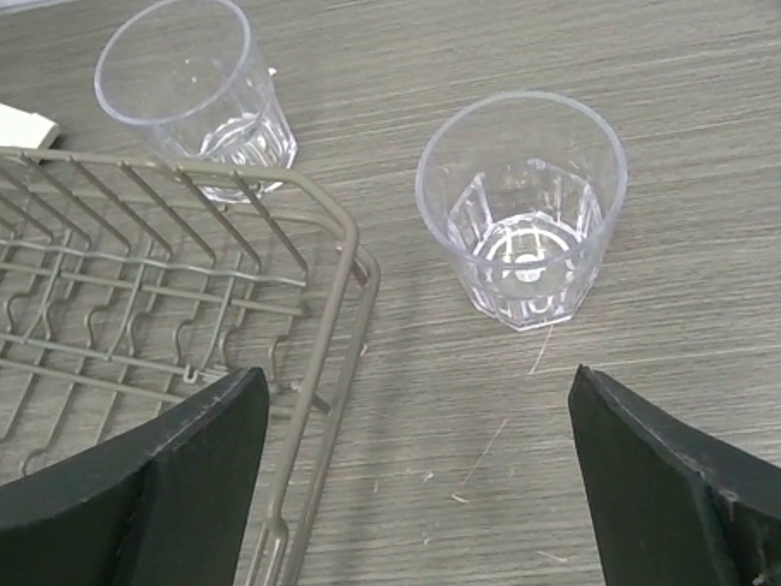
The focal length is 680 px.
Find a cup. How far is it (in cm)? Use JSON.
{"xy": [522, 176], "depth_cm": 32.9}
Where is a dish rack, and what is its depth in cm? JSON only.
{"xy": [71, 291], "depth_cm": 39.6}
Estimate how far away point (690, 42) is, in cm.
38.7
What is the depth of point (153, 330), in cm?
37.5
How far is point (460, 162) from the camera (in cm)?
30.2
